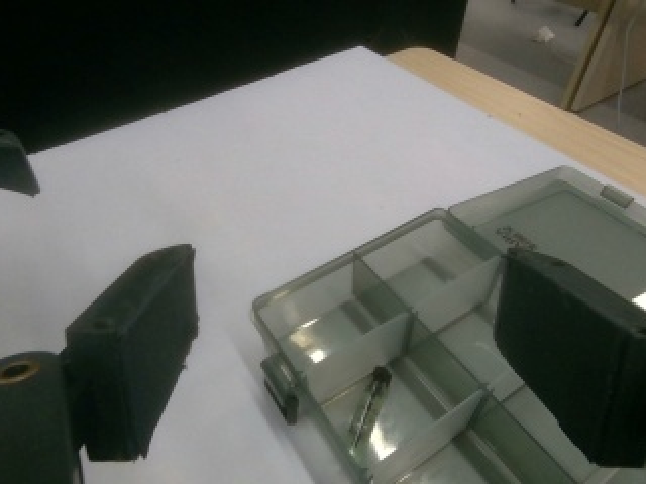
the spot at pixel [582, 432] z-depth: 3 inches
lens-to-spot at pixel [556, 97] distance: 69 inches
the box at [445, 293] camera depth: 9 inches
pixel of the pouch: Not in this picture
